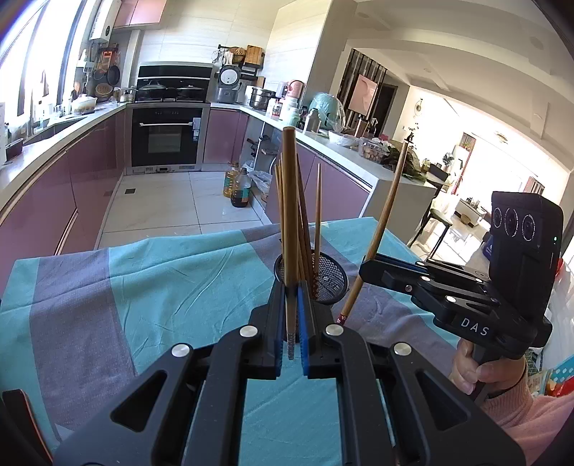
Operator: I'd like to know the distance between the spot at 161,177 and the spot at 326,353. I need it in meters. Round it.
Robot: 2.34 m.
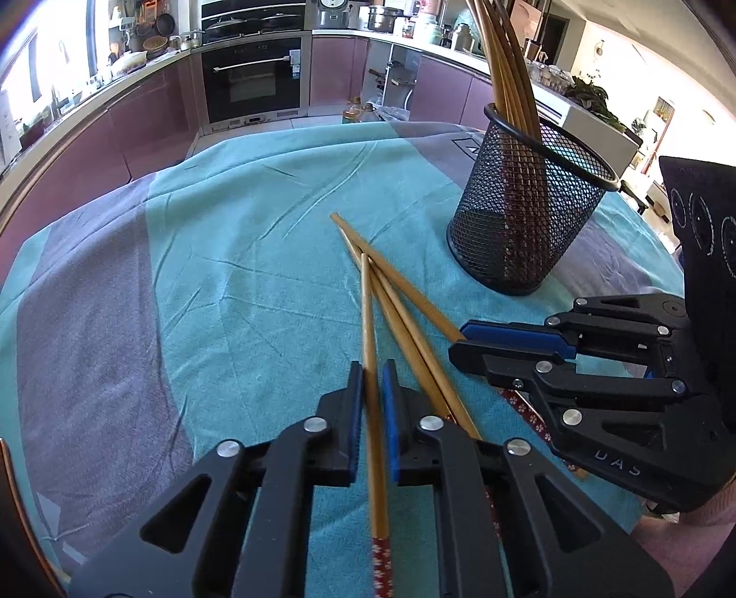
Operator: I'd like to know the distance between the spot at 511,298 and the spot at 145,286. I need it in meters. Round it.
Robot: 0.22 m.
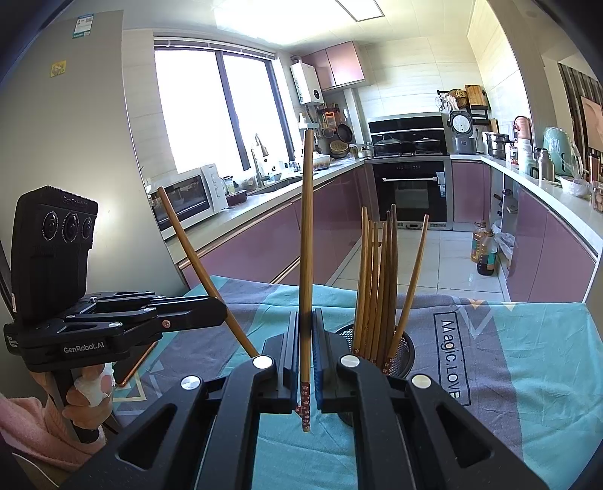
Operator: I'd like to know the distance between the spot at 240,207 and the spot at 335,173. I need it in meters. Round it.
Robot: 0.85 m.
